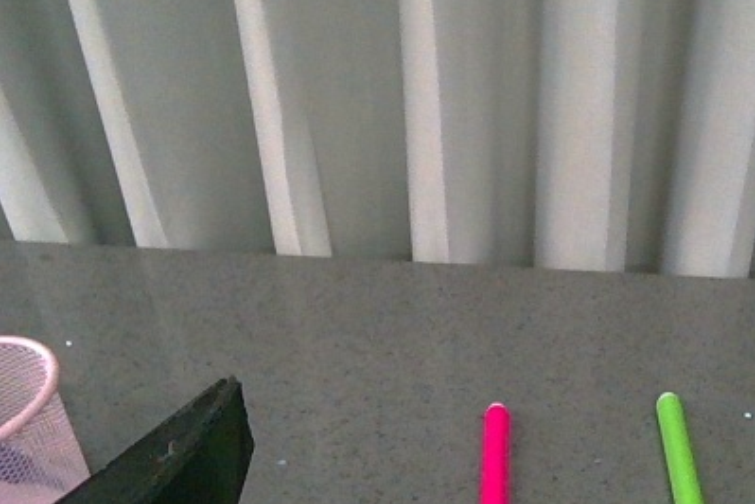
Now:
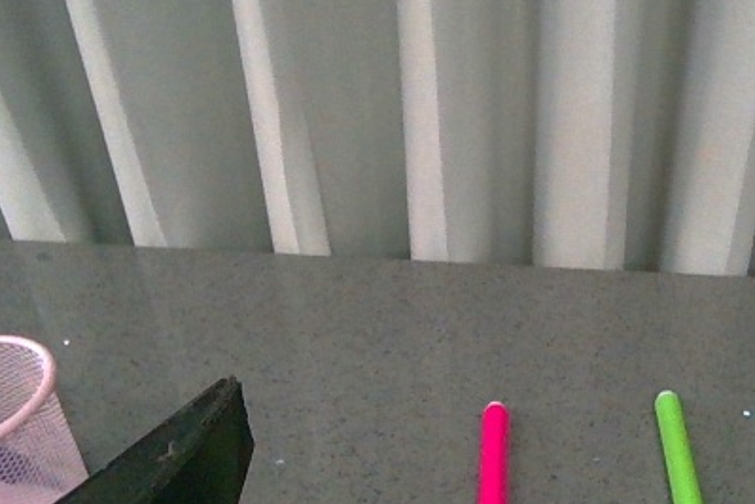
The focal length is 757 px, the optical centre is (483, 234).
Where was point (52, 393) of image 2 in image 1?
[55, 393]
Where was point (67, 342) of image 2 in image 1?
[69, 342]
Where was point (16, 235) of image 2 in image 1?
[18, 236]
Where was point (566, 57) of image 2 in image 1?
[568, 59]
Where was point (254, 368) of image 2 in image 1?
[256, 369]
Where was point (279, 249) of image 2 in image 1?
[280, 250]
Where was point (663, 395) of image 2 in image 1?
[664, 396]
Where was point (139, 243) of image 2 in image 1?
[141, 244]
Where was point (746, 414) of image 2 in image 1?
[747, 415]
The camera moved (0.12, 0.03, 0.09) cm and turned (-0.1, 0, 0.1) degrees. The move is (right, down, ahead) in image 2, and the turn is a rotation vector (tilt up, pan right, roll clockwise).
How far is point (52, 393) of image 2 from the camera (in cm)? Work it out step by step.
Same point in image 1: (55, 393)
Lens distortion: small
Without the rotation = (55, 393) rotated by (0.1, 0, -0.1) degrees = (55, 392)
Parallax in x = 55 - 52 = 3 px, too small to triangulate
Depth: about 35.7 cm
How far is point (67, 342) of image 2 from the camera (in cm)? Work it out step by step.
Same point in image 1: (69, 342)
Lens distortion: small
Without the rotation = (69, 342) rotated by (0.1, 0, -0.1) degrees = (69, 341)
Parallax in x = 69 - 67 = 2 px, too small to triangulate
Depth: about 56.2 cm
